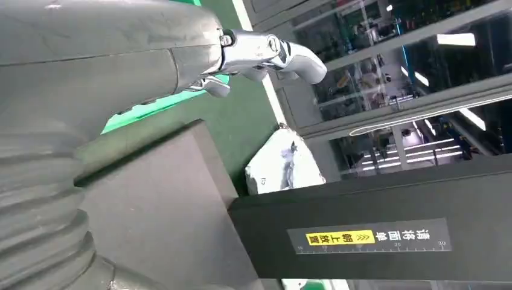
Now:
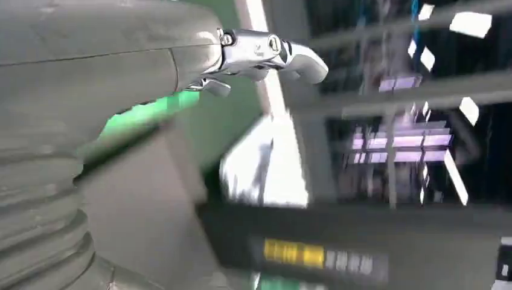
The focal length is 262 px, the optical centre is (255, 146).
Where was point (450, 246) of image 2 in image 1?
out of view
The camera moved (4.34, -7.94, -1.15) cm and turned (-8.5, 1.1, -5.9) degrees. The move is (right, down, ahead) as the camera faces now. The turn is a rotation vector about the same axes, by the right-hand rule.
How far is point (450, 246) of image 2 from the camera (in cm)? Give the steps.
In image 1: out of view, so can't triangulate
Depth ≈ 30.6 cm
